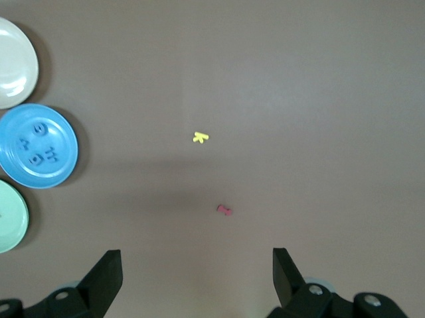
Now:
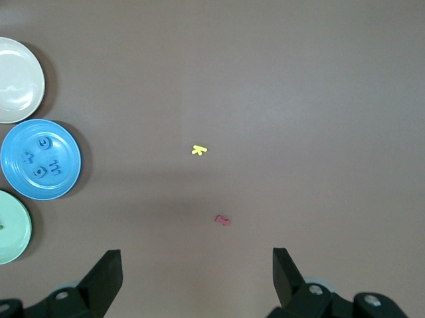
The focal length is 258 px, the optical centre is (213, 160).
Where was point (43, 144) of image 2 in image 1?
[38, 130]
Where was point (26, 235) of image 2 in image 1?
[24, 224]
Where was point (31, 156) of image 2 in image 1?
[26, 142]
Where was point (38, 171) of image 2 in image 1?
[34, 159]
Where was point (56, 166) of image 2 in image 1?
[53, 154]
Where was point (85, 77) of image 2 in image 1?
[82, 60]
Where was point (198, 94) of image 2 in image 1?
[199, 78]
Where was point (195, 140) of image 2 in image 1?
[196, 127]
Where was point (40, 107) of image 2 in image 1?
[35, 92]
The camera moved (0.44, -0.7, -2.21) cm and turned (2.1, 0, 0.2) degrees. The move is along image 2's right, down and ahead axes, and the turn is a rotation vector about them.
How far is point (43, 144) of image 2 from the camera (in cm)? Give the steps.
Match in image 1: (38, 130)
Lens distortion: small
Without the rotation = (38, 130) rotated by (-2.1, 0, -0.2) degrees = (39, 140)
Shift in x = 39 - 43 = -4 px, too small to triangulate
Depth by eye: about 63.3 cm
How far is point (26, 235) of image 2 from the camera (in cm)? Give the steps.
Match in image 1: (24, 224)
Lens distortion: small
Without the rotation = (24, 224) rotated by (-2.1, 0, -0.2) degrees = (22, 235)
Shift in x = 22 - 26 = -4 px, too small to triangulate
Depth by eye: about 64.7 cm
